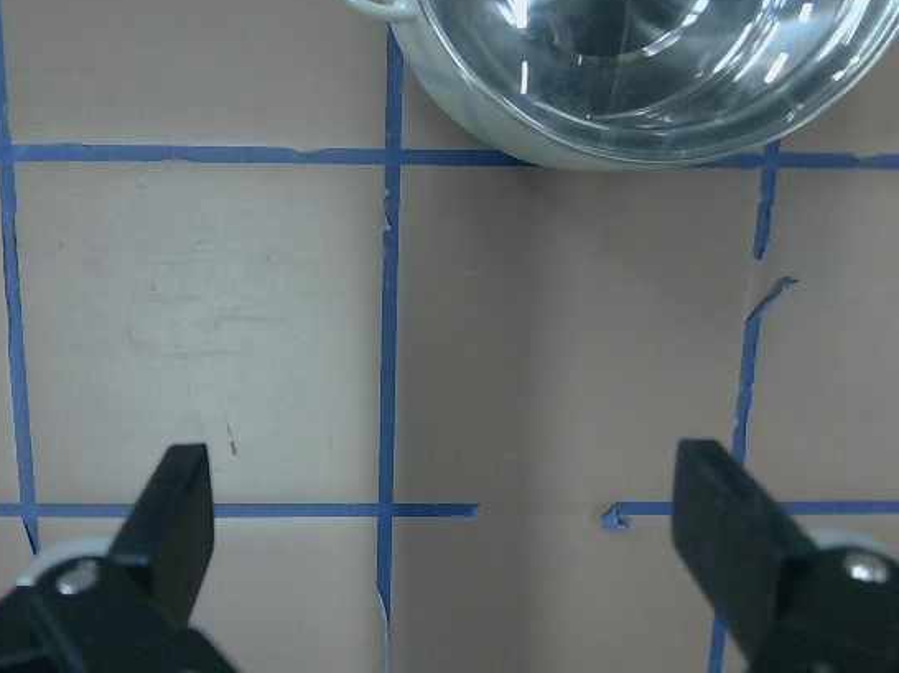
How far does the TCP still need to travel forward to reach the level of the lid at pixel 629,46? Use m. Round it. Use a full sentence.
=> The gripper's remaining advance to be level with the lid at pixel 629,46 is 0.30 m.
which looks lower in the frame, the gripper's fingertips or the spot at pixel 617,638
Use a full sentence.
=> The spot at pixel 617,638 is lower in the frame.
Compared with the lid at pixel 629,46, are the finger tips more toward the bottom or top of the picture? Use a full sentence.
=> The finger tips are closer to the bottom edge than the lid at pixel 629,46.
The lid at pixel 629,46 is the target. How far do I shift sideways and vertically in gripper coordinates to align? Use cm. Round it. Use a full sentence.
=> The alignment correction needed for the lid at pixel 629,46 in the gripper's own frame is 12 cm right and 11 cm up.
